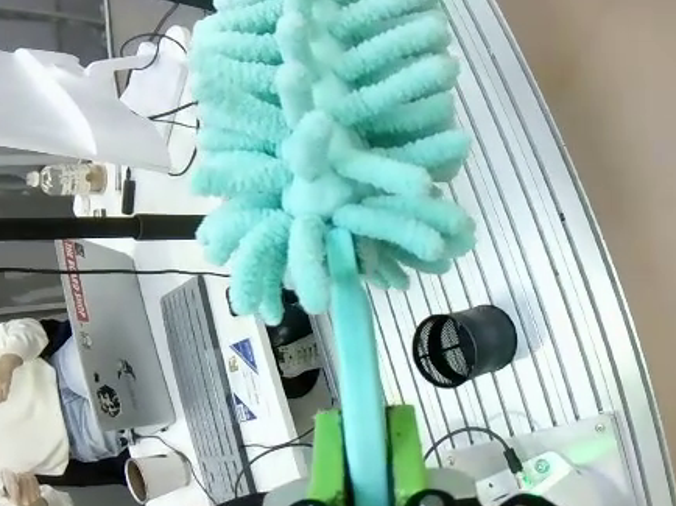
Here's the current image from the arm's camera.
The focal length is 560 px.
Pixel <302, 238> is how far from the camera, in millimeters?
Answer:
approximately 133mm
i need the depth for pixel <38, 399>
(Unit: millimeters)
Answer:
approximately 1382mm
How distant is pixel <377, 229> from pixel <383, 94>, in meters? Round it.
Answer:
approximately 0.03m
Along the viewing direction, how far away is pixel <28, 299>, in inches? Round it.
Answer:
approximately 110in
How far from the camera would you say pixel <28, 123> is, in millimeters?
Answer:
approximately 671mm
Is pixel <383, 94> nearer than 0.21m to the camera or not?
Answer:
yes
